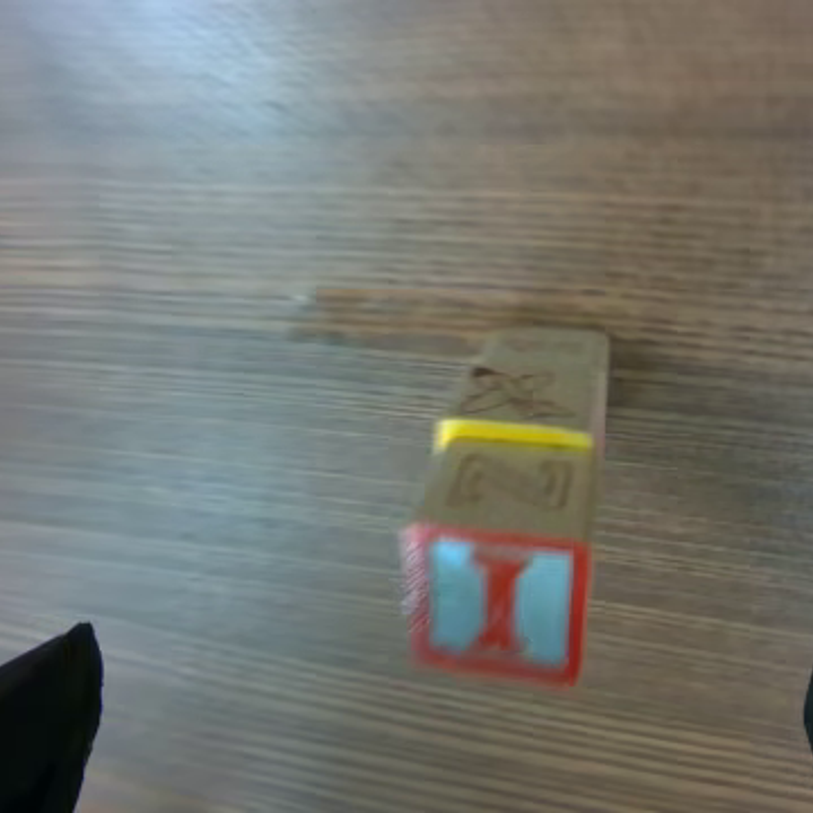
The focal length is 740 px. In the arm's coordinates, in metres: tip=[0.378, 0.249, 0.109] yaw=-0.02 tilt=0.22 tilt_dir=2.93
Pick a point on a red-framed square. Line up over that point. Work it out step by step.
Red-framed square: pixel (418, 538)
Going straight down, the gripper lands at: (486, 564)
Gap right in the image ≈ -0.012 m
Gap up in the image ≈ 0.003 m
Image right, in the arm's axes = (cos(yaw), sin(yaw)) = (cos(-0.02), sin(-0.02)) = (1.000, -0.020)
Image up, in the arm's axes = (-sin(yaw), cos(yaw)) = (0.020, 1.000)
Move = gap right × image right + gap up × image up = -0.012 × (1.000, -0.020) + 0.003 × (0.020, 1.000) = (-0.012, 0.003) m
Target = tip + move = (0.378, 0.249) + (-0.012, 0.003) = (0.366, 0.252) m
Distance to move = √((-0.012)² + 0.003²) = 0.012 m
Lined up to begin with (within 0.02 m)? 0.012 < 0.02, so yes
